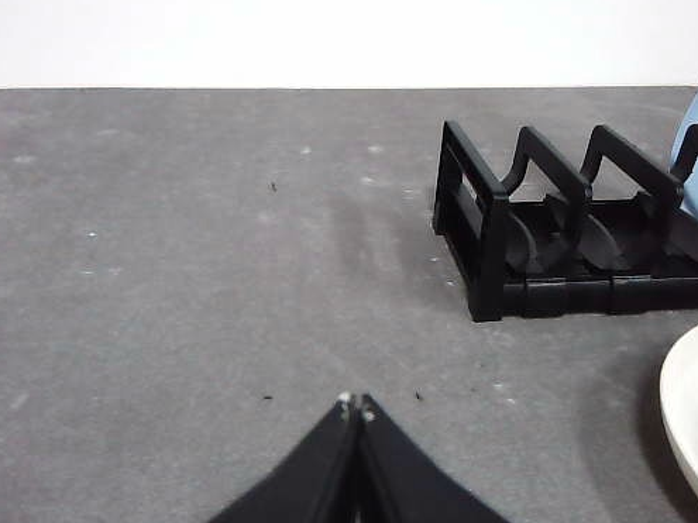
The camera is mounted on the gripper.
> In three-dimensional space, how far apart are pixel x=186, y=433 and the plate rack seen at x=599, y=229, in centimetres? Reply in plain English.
Close to 27.9 centimeters.
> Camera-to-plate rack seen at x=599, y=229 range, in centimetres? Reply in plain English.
Roughly 40.5 centimeters from the viewpoint.
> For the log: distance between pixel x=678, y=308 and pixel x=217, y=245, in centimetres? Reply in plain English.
My estimate is 29.0 centimeters.
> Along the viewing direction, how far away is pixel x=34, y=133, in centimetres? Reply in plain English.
It's roughly 60.2 centimeters from the lens.
